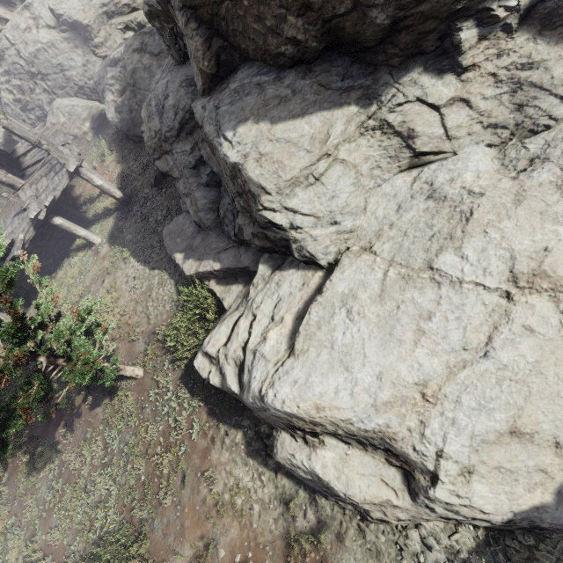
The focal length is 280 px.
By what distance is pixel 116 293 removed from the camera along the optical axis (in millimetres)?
10297

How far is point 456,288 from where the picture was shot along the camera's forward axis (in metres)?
3.72

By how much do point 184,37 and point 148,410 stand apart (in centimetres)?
921

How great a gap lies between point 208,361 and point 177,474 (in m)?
2.94

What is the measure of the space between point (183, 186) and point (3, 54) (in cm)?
2052

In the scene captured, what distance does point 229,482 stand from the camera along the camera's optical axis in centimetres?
578

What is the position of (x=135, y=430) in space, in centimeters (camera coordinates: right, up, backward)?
(-385, -395, -745)

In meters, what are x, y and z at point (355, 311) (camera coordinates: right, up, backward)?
(1.09, -0.44, -4.12)

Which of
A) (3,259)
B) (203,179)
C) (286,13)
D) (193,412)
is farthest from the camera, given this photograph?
(3,259)

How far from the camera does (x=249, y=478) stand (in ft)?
18.4

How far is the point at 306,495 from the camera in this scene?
5.04 m

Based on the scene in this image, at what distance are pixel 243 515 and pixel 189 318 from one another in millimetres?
4450

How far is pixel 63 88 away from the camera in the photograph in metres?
18.1

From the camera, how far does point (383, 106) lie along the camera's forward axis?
4.60m

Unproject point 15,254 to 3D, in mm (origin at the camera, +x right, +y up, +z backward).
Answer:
(-9741, 982, -10305)

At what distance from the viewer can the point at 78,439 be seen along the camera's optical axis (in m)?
8.41

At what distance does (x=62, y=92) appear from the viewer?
18.3 m

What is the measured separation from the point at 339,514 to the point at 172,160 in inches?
368

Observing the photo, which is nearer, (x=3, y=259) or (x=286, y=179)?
(x=286, y=179)

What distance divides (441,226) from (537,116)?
2066 millimetres

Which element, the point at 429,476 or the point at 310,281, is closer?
the point at 429,476

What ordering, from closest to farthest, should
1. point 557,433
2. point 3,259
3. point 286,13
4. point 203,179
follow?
point 557,433 → point 286,13 → point 203,179 → point 3,259

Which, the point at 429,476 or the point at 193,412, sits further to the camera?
the point at 193,412
